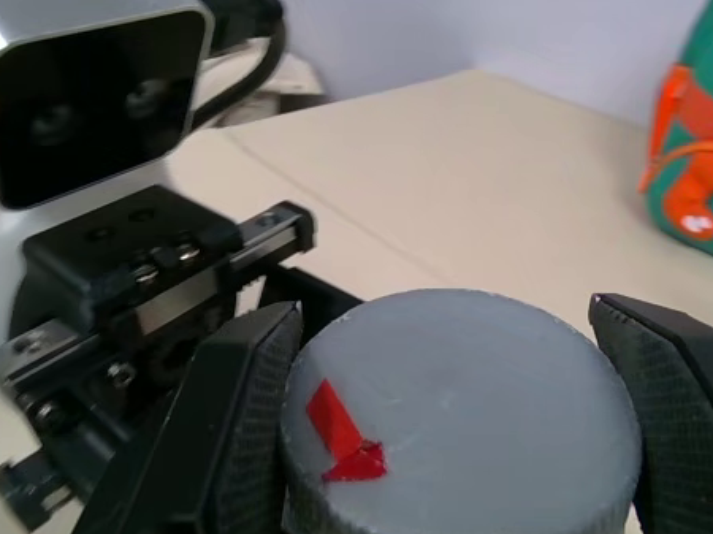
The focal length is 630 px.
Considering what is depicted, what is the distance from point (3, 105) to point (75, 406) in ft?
0.196

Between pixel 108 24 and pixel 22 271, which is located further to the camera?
pixel 22 271

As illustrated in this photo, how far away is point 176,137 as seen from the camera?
14.0cm

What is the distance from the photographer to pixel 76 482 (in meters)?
0.125

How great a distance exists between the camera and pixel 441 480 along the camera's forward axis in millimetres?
72

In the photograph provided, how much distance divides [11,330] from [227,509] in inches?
3.90

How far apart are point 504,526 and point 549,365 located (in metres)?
0.027

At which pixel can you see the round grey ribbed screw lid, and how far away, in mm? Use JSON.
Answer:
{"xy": [463, 439], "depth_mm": 77}

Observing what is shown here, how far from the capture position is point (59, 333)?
12.4 centimetres

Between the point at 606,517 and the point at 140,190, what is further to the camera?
the point at 140,190

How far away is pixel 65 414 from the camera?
125mm

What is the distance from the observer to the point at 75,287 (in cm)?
11.8

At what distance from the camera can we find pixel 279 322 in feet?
0.298

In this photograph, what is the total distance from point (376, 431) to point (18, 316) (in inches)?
3.78

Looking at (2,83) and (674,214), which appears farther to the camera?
(674,214)

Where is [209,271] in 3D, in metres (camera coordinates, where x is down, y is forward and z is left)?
(0.001, 0.135, 0.032)

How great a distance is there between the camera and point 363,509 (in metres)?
0.069

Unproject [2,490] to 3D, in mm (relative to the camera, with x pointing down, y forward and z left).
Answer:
(48, 137, 77)
